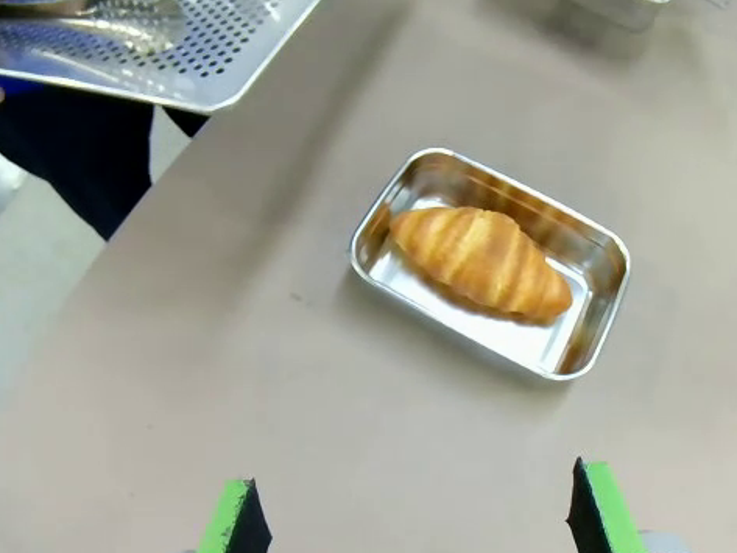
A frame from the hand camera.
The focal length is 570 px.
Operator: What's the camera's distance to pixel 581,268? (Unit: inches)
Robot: 16.6 inches
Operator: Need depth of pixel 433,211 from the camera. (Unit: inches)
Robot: 16.7 inches
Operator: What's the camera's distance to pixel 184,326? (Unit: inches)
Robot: 16.5 inches
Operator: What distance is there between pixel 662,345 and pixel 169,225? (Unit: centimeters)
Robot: 42.0 centimeters
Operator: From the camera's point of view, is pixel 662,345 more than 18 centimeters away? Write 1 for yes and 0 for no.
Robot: 1
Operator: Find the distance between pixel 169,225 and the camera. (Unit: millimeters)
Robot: 457 millimeters
